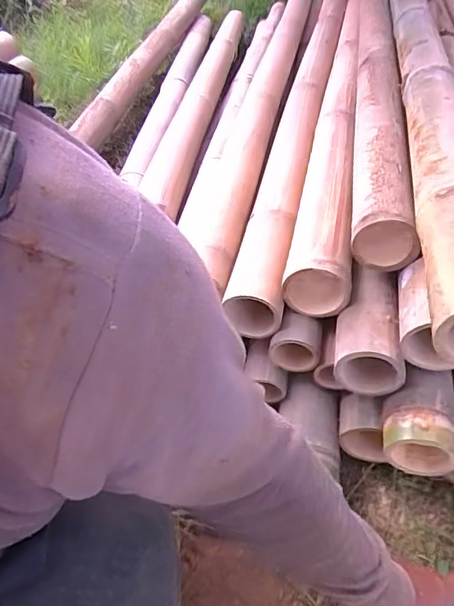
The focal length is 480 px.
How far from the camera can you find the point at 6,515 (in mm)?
187

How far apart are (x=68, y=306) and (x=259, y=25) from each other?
220.9 centimetres

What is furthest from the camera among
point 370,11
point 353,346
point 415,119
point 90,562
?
point 370,11

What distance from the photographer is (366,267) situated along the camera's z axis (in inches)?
24.99

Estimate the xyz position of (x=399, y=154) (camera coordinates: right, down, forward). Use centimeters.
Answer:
(24.4, -21.1, 67.8)

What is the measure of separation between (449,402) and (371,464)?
189 millimetres

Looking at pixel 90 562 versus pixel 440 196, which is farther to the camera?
pixel 440 196

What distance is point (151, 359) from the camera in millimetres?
177

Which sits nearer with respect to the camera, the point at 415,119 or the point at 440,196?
the point at 440,196

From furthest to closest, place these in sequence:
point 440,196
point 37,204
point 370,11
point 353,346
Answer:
point 370,11 → point 353,346 → point 440,196 → point 37,204

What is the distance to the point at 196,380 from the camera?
20.2cm

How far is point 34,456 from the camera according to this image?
165 millimetres

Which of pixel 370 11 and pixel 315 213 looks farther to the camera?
pixel 370 11

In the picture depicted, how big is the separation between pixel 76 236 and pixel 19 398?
0.180 feet

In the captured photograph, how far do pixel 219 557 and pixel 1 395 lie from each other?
554 mm

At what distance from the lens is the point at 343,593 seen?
0.442 metres

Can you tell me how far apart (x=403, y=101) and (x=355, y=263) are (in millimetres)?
334

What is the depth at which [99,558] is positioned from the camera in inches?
10.98

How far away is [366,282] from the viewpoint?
635 mm

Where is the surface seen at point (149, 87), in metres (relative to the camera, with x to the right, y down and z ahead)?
(-0.266, -0.737, 1.599)

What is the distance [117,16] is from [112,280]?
2313 mm

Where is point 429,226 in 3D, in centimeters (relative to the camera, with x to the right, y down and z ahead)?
(21.6, -8.3, 51.6)

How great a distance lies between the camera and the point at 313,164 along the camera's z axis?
808mm
